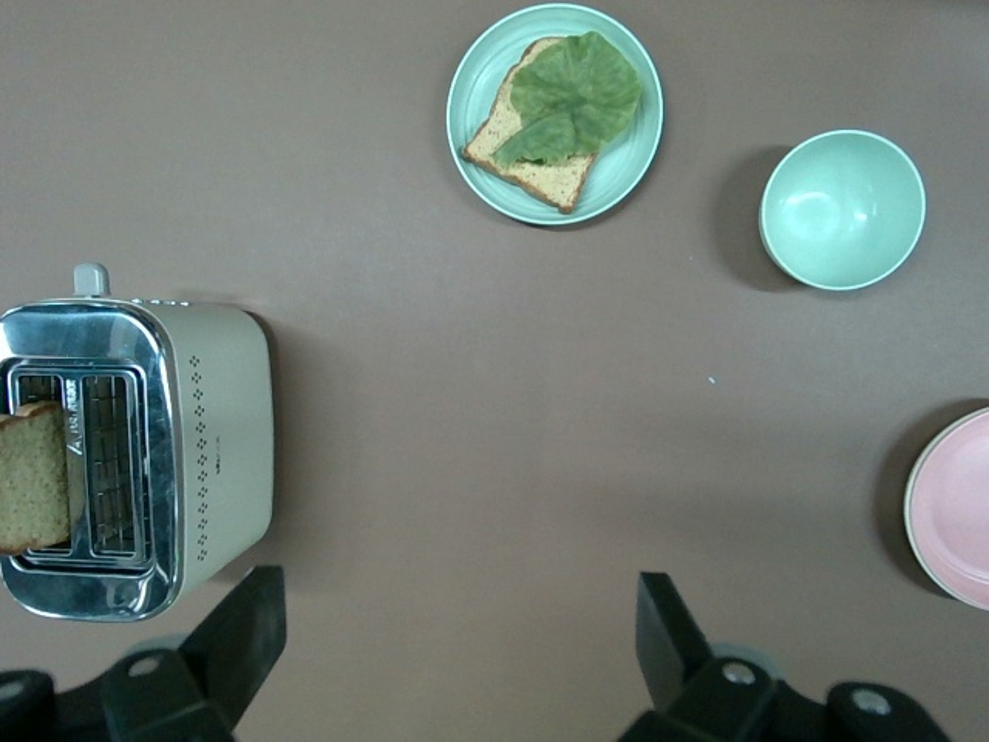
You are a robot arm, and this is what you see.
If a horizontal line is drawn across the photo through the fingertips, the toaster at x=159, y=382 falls above it.
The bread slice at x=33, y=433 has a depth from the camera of 43.9 centimeters.
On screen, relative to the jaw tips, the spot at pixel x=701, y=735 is lower.
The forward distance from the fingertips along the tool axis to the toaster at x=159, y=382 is 28.3 centimeters.
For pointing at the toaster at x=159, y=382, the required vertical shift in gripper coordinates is up.
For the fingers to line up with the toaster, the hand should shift 24.3 centimeters to the left.
